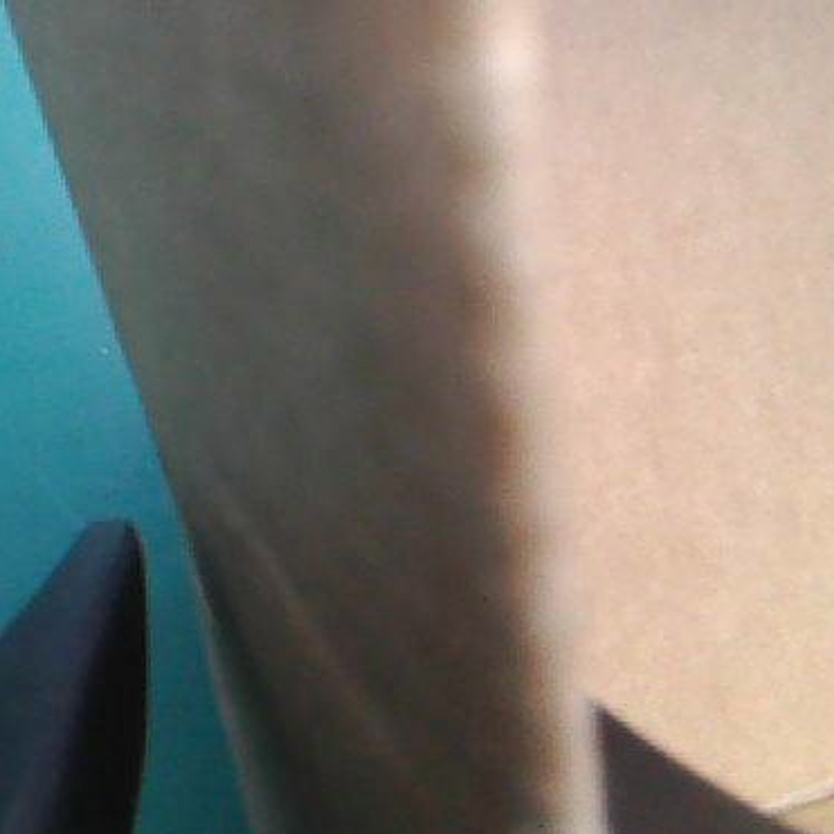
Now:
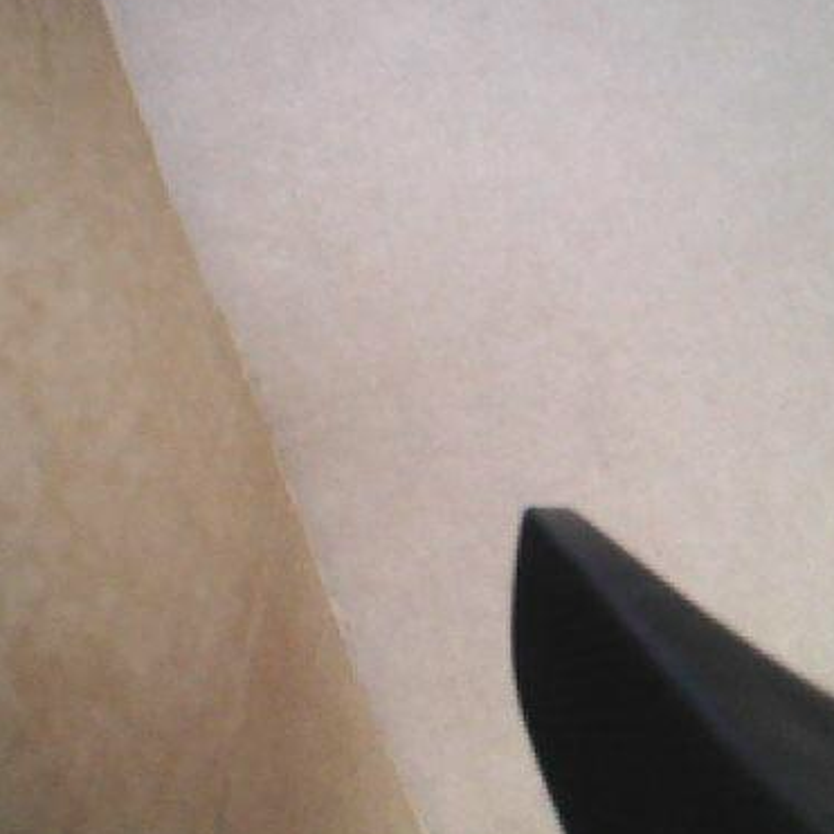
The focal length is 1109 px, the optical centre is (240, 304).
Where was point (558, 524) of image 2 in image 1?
on the gripper
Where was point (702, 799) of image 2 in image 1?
on the gripper
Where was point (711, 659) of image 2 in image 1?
on the gripper
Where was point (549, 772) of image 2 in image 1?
on the gripper
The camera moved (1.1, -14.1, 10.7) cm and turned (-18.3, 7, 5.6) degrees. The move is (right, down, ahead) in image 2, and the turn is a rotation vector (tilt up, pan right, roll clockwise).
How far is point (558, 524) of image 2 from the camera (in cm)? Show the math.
In image 1: it moves with the camera, so can't triangulate
Estimated depth ≈ 11.2 cm
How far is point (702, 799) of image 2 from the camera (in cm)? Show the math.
In image 1: it moves with the camera, so can't triangulate
Estimated depth ≈ 7.7 cm
